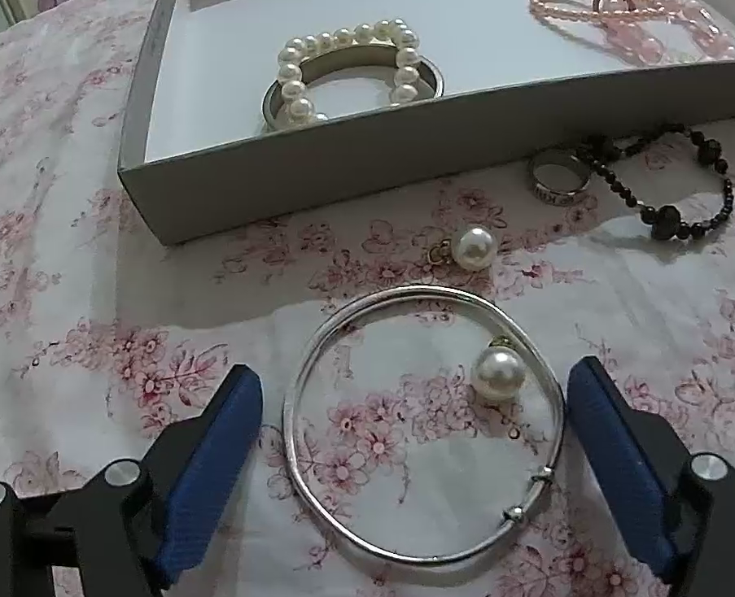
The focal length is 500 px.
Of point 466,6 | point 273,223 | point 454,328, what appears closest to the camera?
point 454,328

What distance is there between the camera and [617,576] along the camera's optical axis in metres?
0.094

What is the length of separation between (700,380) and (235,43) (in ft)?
0.797

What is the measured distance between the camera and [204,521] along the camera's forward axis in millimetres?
83

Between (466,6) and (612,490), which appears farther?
(466,6)

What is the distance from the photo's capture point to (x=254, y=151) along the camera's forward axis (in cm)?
13.2

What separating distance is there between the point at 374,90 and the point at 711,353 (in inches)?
6.06

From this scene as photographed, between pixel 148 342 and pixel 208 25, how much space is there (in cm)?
18.9

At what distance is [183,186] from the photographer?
136mm

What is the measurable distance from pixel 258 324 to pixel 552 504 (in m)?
0.090

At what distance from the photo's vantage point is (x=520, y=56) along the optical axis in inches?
7.70

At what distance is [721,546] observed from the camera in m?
0.052

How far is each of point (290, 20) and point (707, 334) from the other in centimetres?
23.5

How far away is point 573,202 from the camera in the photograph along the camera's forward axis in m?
0.152

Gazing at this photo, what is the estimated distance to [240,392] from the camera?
4.30 inches

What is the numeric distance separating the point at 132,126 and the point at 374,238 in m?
0.088

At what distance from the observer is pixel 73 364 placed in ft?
0.447

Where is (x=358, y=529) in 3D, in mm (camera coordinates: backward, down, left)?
(-109, 54, 3)

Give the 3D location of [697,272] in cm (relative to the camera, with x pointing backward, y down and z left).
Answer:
(-13.2, -0.5, -10.2)

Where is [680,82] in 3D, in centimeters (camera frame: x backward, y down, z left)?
(-14.0, -7.4, -11.0)

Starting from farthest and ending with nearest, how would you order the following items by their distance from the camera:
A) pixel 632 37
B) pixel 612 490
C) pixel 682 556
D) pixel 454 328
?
pixel 632 37
pixel 454 328
pixel 612 490
pixel 682 556

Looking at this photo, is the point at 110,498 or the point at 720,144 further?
the point at 720,144

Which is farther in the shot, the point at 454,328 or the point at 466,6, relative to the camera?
the point at 466,6
